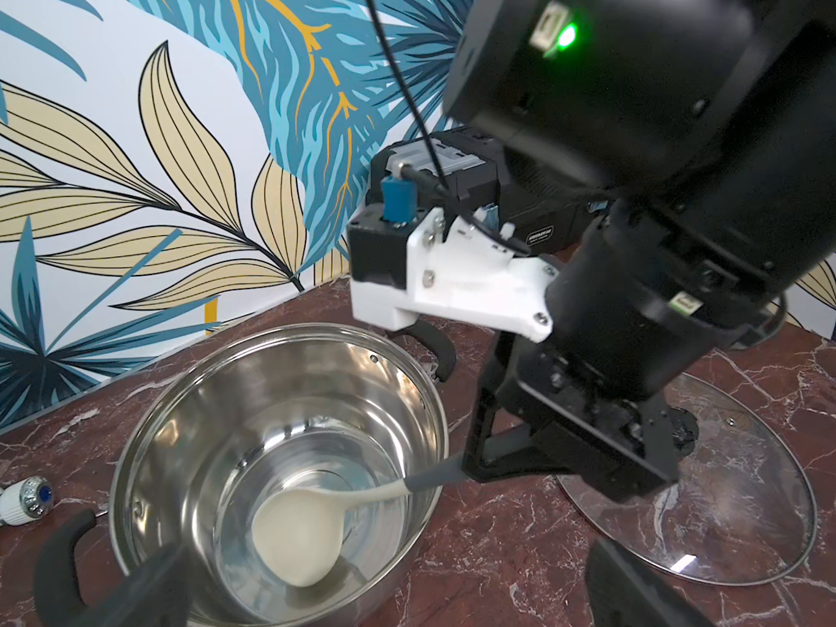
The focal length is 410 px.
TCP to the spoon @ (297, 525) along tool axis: 17 cm
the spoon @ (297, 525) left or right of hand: Left
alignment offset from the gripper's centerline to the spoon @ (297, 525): 8 cm to the left and 21 cm down
